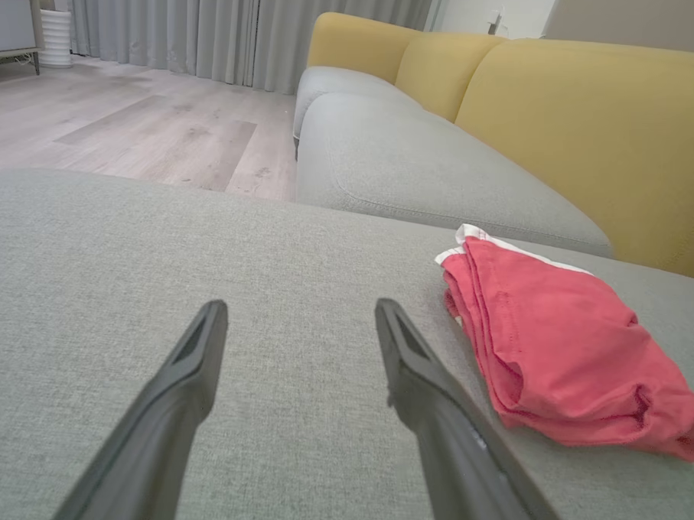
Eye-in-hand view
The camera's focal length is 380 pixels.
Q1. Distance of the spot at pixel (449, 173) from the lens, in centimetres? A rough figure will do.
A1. 75 centimetres.

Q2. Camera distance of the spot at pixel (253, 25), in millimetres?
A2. 3217 millimetres.

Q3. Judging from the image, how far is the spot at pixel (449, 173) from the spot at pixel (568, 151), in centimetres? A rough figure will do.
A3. 43 centimetres.

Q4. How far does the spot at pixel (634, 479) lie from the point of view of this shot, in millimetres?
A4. 214 millimetres.

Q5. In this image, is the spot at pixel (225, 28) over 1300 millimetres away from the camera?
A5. Yep.

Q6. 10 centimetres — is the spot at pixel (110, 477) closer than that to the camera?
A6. Yep.

